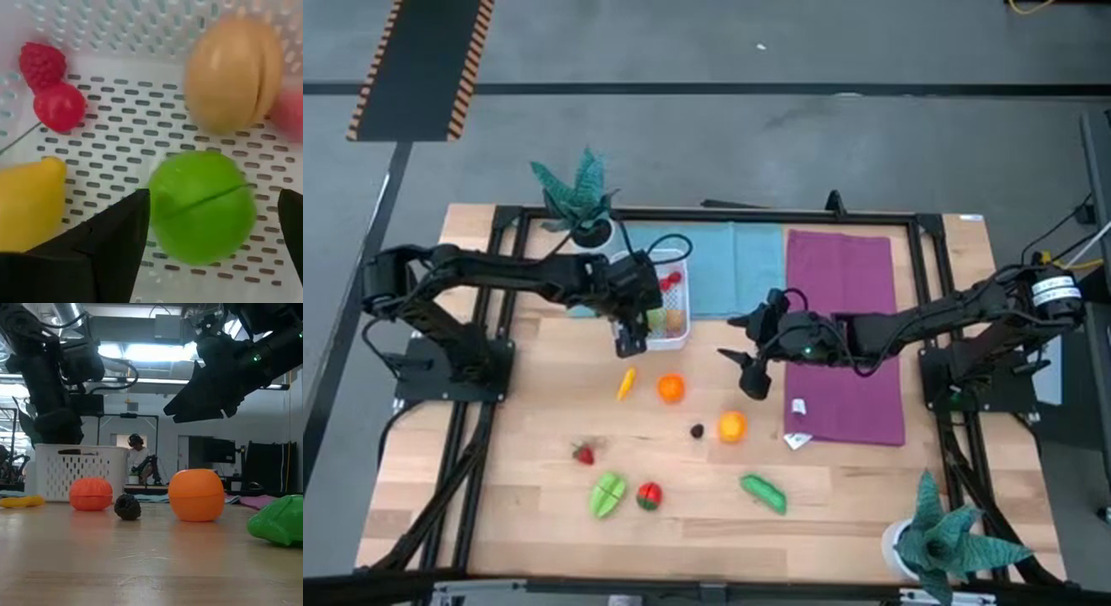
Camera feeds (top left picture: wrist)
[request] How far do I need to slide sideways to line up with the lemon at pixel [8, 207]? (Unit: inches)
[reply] 3.6in to the left
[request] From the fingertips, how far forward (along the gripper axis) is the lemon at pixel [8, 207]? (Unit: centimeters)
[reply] about 0.8cm
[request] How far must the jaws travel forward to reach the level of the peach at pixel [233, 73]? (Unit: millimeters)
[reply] about 23mm
